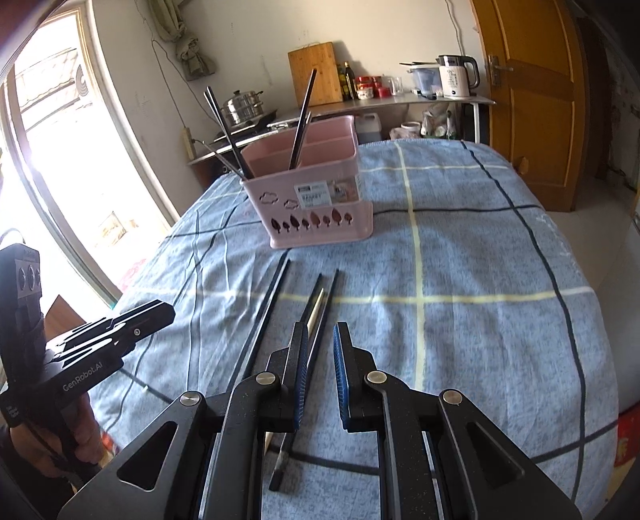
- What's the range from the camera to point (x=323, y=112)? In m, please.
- Its depth is about 1.052 meters.
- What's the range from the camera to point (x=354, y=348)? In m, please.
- Its depth is about 0.099 meters.
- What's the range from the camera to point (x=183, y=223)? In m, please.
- Its depth is about 0.524 meters.
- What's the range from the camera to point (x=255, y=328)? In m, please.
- Its depth is about 0.254 meters.
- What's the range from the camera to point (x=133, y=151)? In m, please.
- Its depth is about 1.039 meters.
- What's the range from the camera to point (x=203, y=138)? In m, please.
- Its depth is about 1.461 meters.
